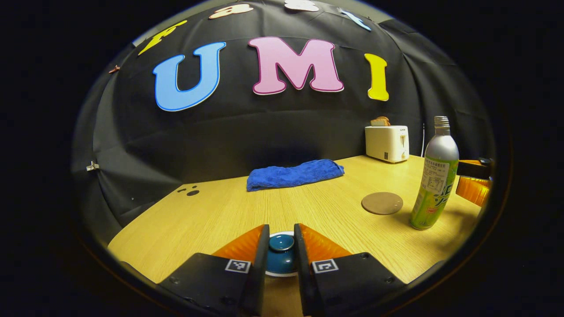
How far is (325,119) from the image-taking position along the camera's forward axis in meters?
0.542

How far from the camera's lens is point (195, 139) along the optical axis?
1.567ft

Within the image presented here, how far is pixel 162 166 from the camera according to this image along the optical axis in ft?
1.586

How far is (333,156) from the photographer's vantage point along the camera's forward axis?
2.057 ft

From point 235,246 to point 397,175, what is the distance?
464 mm

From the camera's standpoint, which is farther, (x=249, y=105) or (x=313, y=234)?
(x=249, y=105)

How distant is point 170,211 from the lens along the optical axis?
0.304 meters

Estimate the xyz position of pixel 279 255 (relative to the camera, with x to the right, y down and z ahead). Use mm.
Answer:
(-2, 92, 97)

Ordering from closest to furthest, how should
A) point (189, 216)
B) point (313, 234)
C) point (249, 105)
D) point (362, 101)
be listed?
1. point (313, 234)
2. point (189, 216)
3. point (249, 105)
4. point (362, 101)

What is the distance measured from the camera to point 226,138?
505 mm

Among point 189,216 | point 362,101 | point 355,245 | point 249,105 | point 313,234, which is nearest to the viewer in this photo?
point 313,234

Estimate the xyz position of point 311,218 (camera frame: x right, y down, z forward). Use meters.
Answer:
(0.057, 0.121, 0.242)

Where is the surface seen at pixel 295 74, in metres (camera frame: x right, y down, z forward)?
(0.054, -0.371, 0.433)

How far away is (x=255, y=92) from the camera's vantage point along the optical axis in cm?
44.4

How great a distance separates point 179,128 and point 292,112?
17.89 inches

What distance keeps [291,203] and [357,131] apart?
0.505m

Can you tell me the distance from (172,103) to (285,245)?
59.6cm

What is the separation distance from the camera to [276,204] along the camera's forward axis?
12.94 inches

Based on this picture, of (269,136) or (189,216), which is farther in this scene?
(269,136)

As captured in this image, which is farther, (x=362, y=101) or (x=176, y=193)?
(x=362, y=101)

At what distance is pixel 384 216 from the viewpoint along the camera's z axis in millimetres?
176

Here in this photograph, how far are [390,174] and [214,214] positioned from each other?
525mm

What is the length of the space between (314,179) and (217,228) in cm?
32.7
